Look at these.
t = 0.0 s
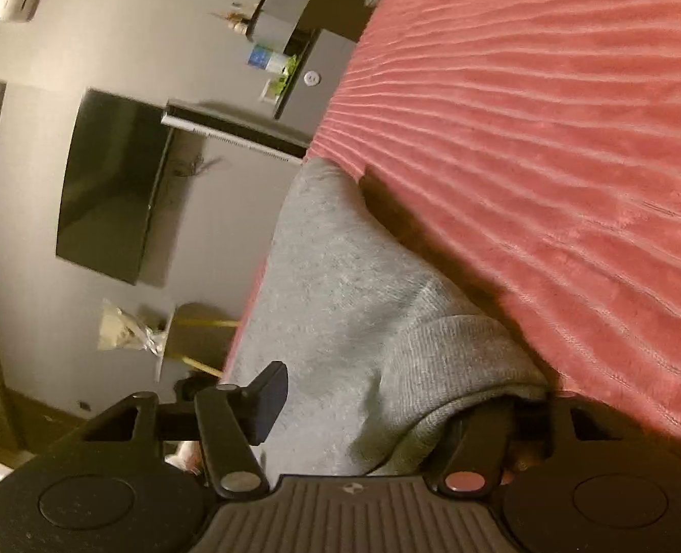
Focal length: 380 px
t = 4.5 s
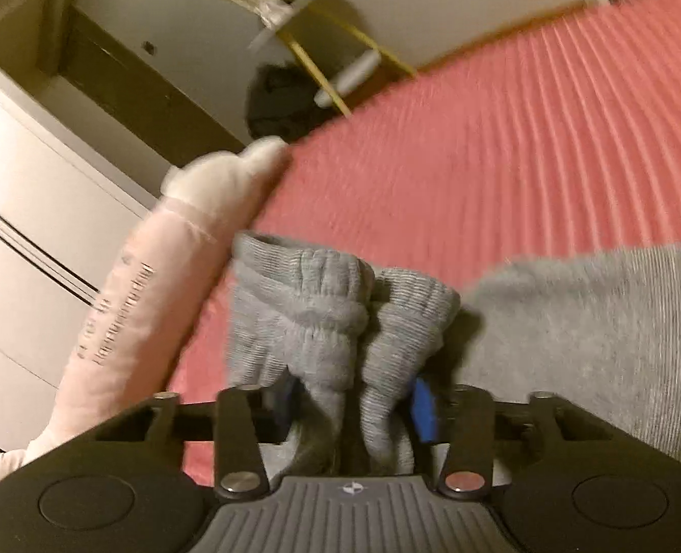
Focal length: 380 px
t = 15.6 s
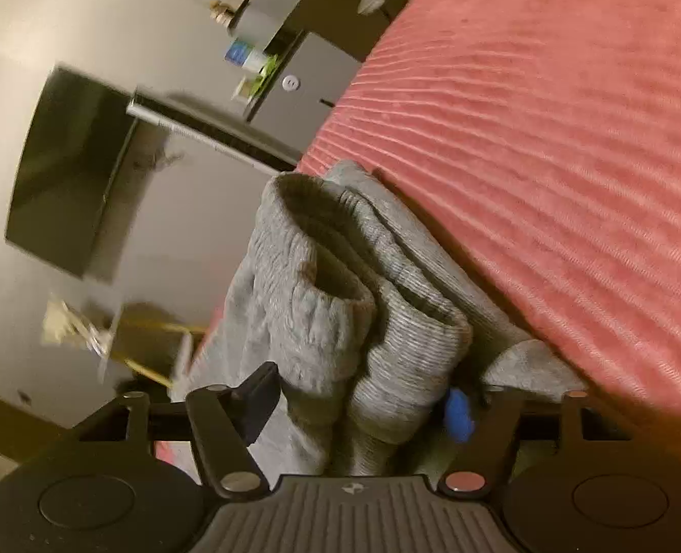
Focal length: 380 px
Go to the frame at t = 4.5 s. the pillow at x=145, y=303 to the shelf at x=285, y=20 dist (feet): 5
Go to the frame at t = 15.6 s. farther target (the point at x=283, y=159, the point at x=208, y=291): point at x=208, y=291
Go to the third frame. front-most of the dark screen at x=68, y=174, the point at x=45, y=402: dark screen at x=68, y=174
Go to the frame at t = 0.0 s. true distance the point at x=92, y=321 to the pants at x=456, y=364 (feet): 9
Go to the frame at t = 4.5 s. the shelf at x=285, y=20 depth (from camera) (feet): 5
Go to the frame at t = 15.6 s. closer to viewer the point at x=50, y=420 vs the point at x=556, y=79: point at x=556, y=79
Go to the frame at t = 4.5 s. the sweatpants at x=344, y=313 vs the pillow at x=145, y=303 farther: pillow
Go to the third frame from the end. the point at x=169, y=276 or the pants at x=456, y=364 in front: pants at x=456, y=364
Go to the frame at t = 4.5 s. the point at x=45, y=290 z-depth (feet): 3
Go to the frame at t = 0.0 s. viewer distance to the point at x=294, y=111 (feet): 4
